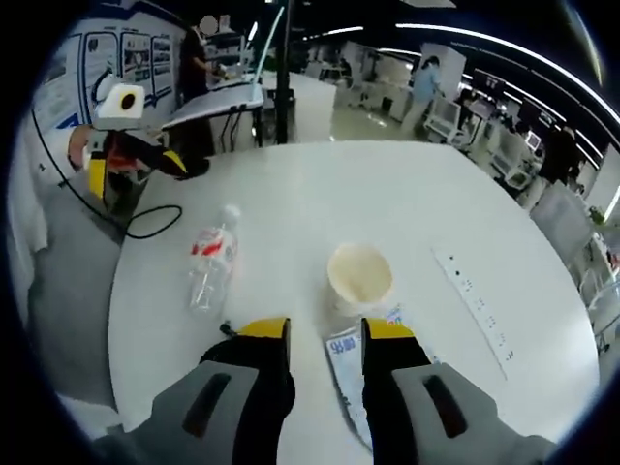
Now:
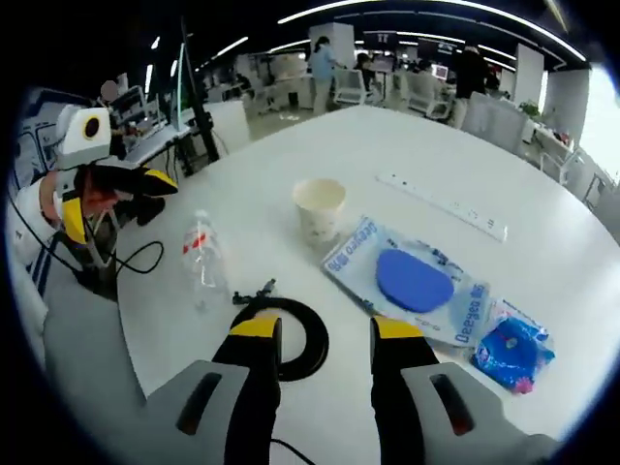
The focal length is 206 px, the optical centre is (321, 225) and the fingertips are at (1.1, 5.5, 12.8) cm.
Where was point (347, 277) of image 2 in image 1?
[342, 365]
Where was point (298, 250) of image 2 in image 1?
[312, 310]
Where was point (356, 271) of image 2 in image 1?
[355, 364]
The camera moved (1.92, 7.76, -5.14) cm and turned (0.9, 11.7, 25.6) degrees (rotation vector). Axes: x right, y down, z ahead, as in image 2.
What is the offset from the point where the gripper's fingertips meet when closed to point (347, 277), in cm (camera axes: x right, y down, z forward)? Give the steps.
Same point in image 1: (342, 365)
Lens distortion: too large to triangulate
Estimated depth ≈ 24.5 cm
Right of the camera ≈ 3.2 cm
Down from the camera ≈ 6.4 cm
From the fingertips = (right, down, depth) − fingertips = (3.2, 6.4, 24.5) − (1.1, 5.5, 12.8) = (2.1, 0.9, 11.7) cm
Is that point where the fingertips would close? no
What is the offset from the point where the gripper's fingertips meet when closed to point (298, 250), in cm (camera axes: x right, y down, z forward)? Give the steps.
Same point in image 1: (312, 310)
Lens distortion: small
Without the rotation = (312, 310) rotated by (-0.9, -11.7, -25.6) degrees = (310, 319)
Disparity in y = 319 − 250 = 69 px
Pixels from centre = 319 − 225 = 94 px
Depth = (focal length × move down − pixels from centre × move ahead) ÷ disparity = (206 × 7.76 − 94 × (-5.14)) ÷ 69 = (1598.56 − (-483.16)) ÷ 69 = 2081.72 ÷ 69 = 30.2 cm
Right of the camera = (x − centre x) × depth ÷ focal length = (298 − 321) × 30.2 ÷ 206 = -3.4 cm
Down from the camera = (y − centre y) × depth ÷ focal length = (250 − 225) × 30.2 ÷ 206 = 3.7 cm
From the fingertips = (right, down, depth) − fingertips = (-3.4, 3.7, 30.2) − (1.1, 5.5, 12.8) = (-4.5, -1.8, 17.4) cm
Is that point where the fingertips would close? no
